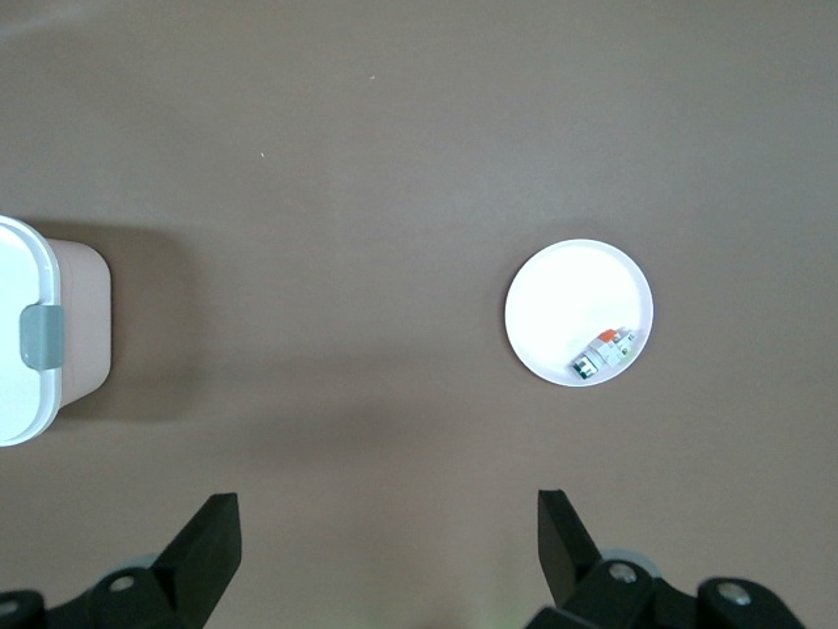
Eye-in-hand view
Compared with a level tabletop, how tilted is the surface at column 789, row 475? 0 degrees
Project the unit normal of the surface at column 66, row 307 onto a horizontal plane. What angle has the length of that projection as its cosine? 20 degrees
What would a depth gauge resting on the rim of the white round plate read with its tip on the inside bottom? 0.01 metres
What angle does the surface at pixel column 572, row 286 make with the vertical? 89 degrees
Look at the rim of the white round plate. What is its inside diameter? 0.17 metres
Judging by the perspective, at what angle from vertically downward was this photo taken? 6 degrees
